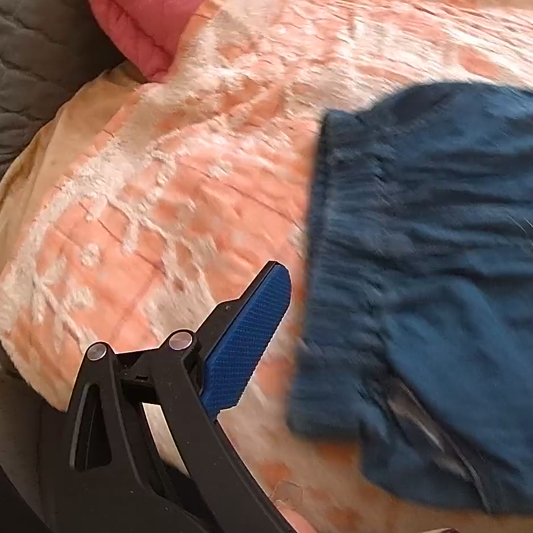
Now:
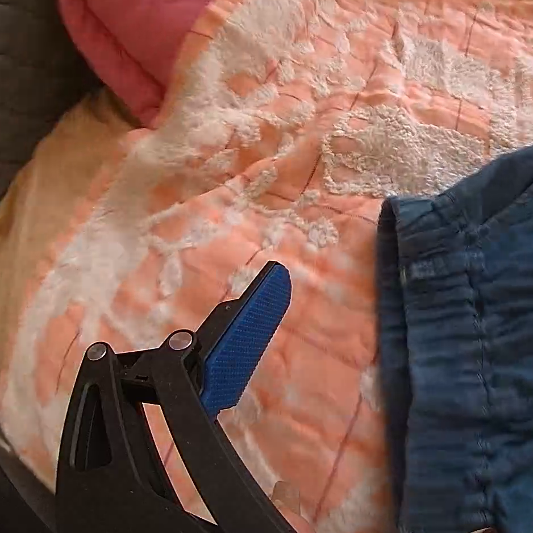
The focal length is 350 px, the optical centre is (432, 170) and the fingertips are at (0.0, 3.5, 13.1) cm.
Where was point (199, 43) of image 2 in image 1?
[200, 22]
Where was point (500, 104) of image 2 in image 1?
[427, 63]
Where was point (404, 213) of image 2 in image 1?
[333, 119]
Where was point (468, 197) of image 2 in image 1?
[382, 109]
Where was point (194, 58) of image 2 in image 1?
[196, 32]
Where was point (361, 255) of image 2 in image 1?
[303, 152]
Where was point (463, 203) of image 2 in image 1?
[378, 113]
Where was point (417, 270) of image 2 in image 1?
[339, 152]
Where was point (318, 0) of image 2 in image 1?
out of view
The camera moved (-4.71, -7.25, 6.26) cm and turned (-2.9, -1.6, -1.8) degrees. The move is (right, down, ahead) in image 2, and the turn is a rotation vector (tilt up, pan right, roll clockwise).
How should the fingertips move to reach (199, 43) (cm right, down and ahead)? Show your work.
Match in image 1: (200, 22)
Lens distortion: too large to triangulate
Depth by eye: about 19.1 cm
Right of the camera: about -16.2 cm
Down from the camera: about -8.8 cm
From the fingertips = (right, down, depth) - fingertips = (-16.2, -8.8, 19.1) - (0.0, 3.5, 13.1) = (-16.2, -12.3, 6.0) cm
Is that point where the fingertips would close? no
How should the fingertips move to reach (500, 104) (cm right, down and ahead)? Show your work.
Match in image 1: (427, 63)
Lens distortion: small
Corrected for the turn = (427, 63) rotated by (2.9, 1.6, 1.8) degrees = (440, 43)
Parallax in y = 43 - 104 = -61 px
Pixels from centre = 43 - 170 = -127 px
Depth = (focal length * move down - pixels from centre * move ahead) / parallax = (350 * (-7.25) - (-127) * 6.26) / (-61) = (-2537.5 - (-795.02)) / (-61) = -1742.48 / (-61) = 28.6 cm
Right of the camera = (x - centre x) * depth / focal length = (500 - 432) * 28.6 / 350 = 5.6 cm
Down from the camera = (y - centre y) * depth / focal length = (104 - 170) * 28.6 / 350 = -5.4 cm
From the fingertips = (right, down, depth) - fingertips = (5.6, -5.4, 28.6) - (0.0, 3.5, 13.1) = (5.6, -8.9, 15.5) cm
Is that point where the fingertips would close? no
